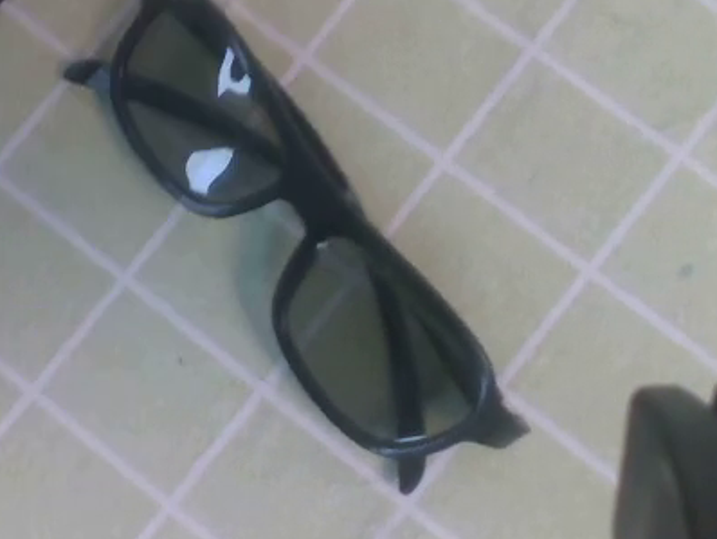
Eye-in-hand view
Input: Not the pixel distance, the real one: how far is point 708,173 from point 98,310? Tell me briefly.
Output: The direct distance between point 708,173 and point 98,310 works out to 17.0 cm.
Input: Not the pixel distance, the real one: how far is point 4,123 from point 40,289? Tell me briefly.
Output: The direct distance between point 4,123 and point 40,289 works out to 4.7 cm.
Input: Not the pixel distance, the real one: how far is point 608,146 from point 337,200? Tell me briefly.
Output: The direct distance between point 608,146 and point 337,200 works out to 7.6 cm.
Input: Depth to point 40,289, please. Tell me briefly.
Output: Point 40,289 lies at roughly 29.1 cm from the camera.
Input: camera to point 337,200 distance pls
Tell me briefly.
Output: The camera sees point 337,200 at a depth of 29.2 cm.
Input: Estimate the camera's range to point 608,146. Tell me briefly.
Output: The depth of point 608,146 is 30.5 cm.
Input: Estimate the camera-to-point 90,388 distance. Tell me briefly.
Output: Point 90,388 is at a depth of 28.9 cm.
